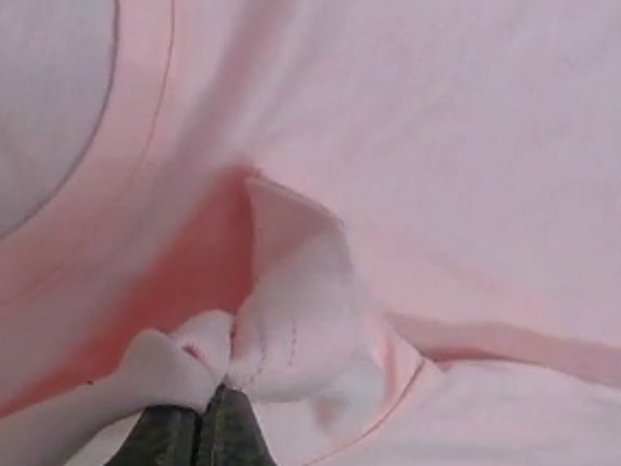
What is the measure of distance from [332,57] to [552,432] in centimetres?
17.0

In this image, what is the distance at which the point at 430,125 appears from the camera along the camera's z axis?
287 millimetres

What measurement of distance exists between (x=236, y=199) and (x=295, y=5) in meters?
0.059

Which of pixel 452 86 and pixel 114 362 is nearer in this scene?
pixel 114 362

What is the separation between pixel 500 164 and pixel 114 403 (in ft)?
0.640

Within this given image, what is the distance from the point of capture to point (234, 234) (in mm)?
257

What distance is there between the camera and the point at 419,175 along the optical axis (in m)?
0.289

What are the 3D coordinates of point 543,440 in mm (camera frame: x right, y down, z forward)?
(90, 81, 331)

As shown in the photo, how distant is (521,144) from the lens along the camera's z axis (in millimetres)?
308

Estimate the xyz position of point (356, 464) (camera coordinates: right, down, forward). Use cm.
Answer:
(1.5, 7.9, 28.8)

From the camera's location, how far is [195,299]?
254 millimetres

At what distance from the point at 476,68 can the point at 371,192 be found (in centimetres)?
5.5

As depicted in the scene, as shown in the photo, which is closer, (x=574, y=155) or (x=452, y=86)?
(x=452, y=86)

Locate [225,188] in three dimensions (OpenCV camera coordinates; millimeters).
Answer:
(-25, -13, 253)

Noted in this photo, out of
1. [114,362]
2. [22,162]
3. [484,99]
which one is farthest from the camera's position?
[484,99]

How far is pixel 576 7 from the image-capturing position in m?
0.310

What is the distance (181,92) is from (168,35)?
0.051 ft

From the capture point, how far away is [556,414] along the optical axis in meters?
0.330

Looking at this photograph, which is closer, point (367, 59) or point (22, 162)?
point (22, 162)

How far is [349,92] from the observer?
27.0 centimetres

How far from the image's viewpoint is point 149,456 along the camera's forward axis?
0.104 meters

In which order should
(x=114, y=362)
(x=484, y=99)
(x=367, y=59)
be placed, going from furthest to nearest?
(x=484, y=99), (x=367, y=59), (x=114, y=362)
